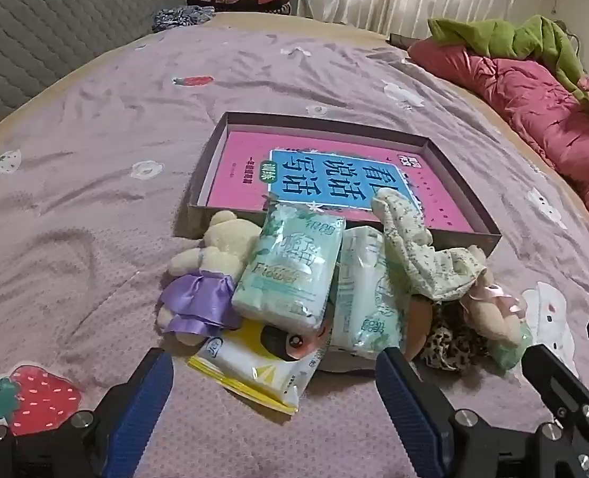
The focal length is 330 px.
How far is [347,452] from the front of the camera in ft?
0.548

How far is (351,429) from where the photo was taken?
0.583 ft

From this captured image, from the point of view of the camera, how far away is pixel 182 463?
148 mm

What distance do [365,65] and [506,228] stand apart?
60.9 centimetres

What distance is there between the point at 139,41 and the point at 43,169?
0.812m

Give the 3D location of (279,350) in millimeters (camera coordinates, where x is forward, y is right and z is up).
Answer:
(196, -9, -69)

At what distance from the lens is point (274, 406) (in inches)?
6.93

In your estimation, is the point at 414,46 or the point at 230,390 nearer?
the point at 230,390

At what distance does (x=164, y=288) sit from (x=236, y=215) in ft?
0.260

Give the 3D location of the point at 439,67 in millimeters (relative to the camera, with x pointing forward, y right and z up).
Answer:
(975, 525, 627)

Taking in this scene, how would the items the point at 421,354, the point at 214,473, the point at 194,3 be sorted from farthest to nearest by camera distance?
the point at 194,3, the point at 421,354, the point at 214,473

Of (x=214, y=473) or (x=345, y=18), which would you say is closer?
(x=214, y=473)

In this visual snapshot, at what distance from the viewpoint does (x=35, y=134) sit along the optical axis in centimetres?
35.6

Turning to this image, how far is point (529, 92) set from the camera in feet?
2.454

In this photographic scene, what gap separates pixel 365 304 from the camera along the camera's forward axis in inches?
7.17

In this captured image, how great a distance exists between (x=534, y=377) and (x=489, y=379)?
0.115 m

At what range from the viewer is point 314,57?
0.752 metres

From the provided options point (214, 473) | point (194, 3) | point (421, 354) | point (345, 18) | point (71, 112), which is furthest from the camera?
point (345, 18)

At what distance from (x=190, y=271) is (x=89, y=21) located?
0.925 meters

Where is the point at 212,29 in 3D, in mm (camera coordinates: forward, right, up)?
(879, -252, 688)

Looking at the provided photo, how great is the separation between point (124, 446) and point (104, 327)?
16.1cm

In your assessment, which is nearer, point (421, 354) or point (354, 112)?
point (421, 354)

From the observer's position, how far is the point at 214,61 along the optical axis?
0.633 meters
